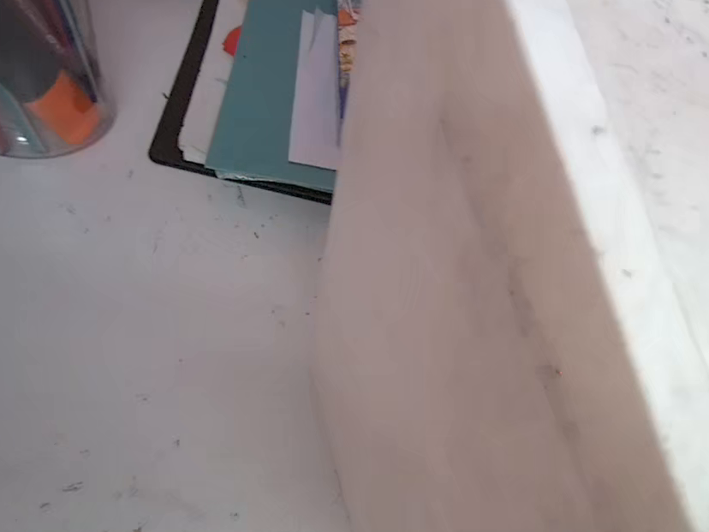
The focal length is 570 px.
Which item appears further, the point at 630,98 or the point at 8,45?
the point at 8,45

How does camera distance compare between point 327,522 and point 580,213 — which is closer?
point 580,213

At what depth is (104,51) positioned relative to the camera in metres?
0.464

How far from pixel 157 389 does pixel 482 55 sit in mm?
271

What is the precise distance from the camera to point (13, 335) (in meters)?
0.347

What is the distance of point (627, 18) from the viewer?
0.171 meters

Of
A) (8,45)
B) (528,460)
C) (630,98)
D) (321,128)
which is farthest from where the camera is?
(321,128)

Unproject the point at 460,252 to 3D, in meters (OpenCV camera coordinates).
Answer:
(0.025, -0.003, 0.136)

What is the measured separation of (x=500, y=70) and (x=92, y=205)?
32.9cm

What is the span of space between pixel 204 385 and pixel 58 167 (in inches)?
5.96

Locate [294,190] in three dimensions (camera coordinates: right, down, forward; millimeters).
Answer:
(-33, -44, 420)

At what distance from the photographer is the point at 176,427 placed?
327 mm

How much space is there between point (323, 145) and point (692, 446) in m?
0.358

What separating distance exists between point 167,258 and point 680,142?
0.996 ft

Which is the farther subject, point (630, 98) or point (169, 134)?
point (169, 134)

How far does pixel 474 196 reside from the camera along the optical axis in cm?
12.6

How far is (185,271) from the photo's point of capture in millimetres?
379

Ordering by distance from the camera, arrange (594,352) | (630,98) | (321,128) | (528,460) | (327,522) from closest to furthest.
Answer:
1. (594,352)
2. (528,460)
3. (630,98)
4. (327,522)
5. (321,128)

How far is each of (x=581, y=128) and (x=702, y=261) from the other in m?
0.055

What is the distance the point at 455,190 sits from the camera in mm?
135

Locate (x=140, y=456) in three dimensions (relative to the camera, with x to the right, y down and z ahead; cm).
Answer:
(-9.9, 8.9, 31.8)

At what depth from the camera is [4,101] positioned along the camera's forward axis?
1.259ft

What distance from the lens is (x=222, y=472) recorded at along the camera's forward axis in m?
0.317
